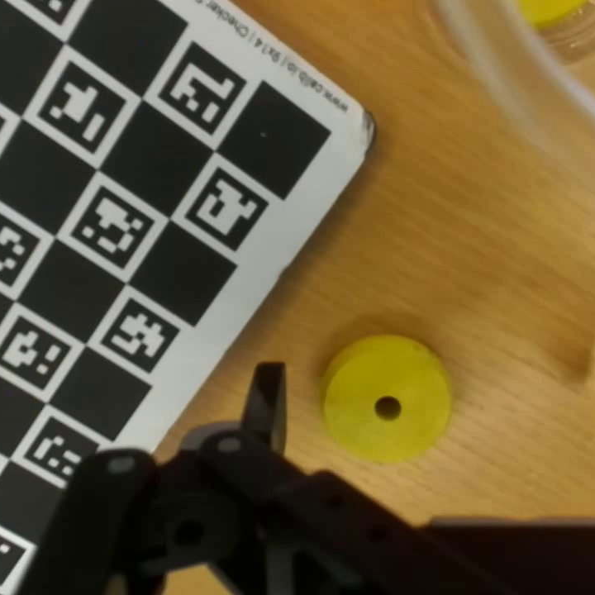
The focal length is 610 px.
Before I do anything, I need to know how wide the token is. Tell me briefly. Answer: Best guess: 35 millimetres.
Between the checkered board @ (x=10, y=280) and the token @ (x=387, y=397), how far is it? Tell me briefly. Answer: About 102 millimetres.
